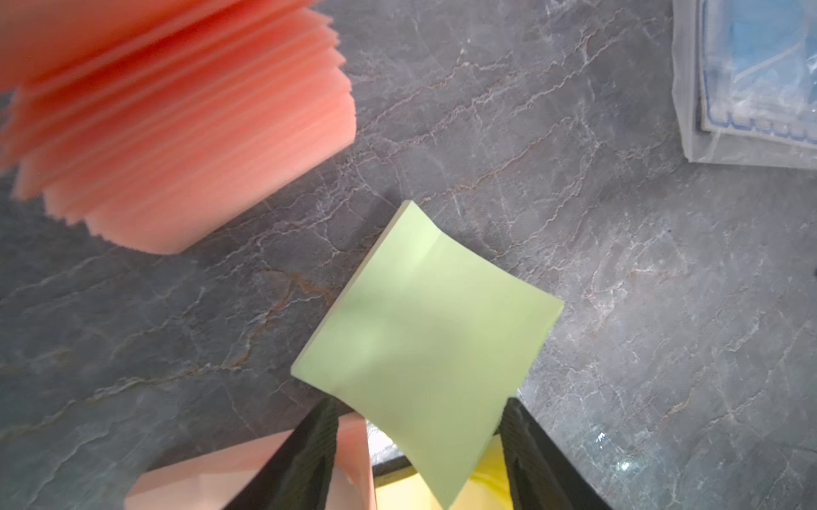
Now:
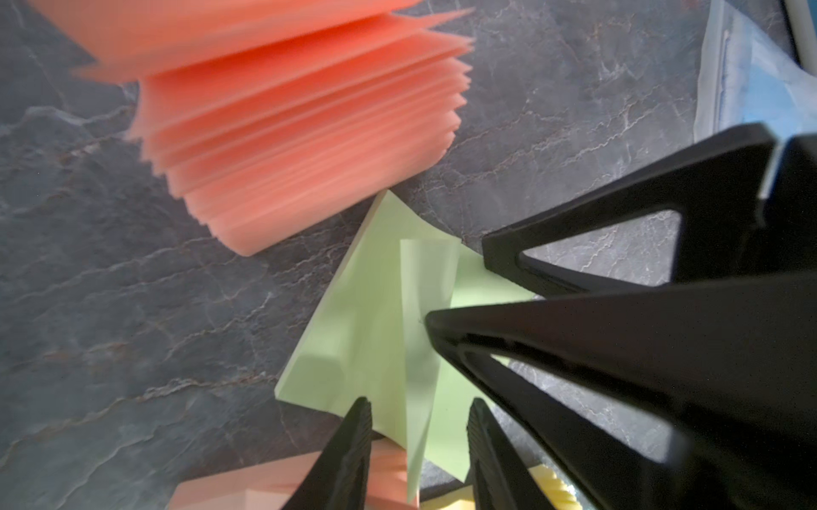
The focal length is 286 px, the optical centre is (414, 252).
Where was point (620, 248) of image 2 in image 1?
[590, 196]
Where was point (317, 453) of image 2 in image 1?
[274, 438]
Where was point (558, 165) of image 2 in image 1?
[507, 116]
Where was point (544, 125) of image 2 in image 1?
[484, 74]
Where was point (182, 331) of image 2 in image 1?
[121, 333]
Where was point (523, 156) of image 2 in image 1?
[463, 112]
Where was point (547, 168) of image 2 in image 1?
[493, 121]
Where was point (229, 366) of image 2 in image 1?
[173, 361]
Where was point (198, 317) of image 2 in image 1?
[135, 318]
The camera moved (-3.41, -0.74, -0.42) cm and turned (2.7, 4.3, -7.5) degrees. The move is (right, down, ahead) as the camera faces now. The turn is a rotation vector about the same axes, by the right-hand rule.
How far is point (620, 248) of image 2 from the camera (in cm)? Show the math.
In image 1: (590, 196)
Lens distortion: small
With the camera's turn undone = (590, 196) rotated by (-2.7, -4.3, 7.5) degrees = (565, 233)
Parallax in x = 565 − 620 = -55 px
Pixels from centre = 565 − 414 = 151 px
Depth = (focal length × move right − pixels from centre × move ahead) / parallax = (286 × (-3.41) − 151 × (-0.42)) / (-55) = (-975.26 − (-63.42)) / (-55) = -911.84 / (-55) = 16.6 cm
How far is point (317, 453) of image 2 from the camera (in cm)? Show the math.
In image 1: (274, 438)
Lens distortion: small, but non-square pixels can throw off triangulation
Depth by eye ≈ 10.6 cm
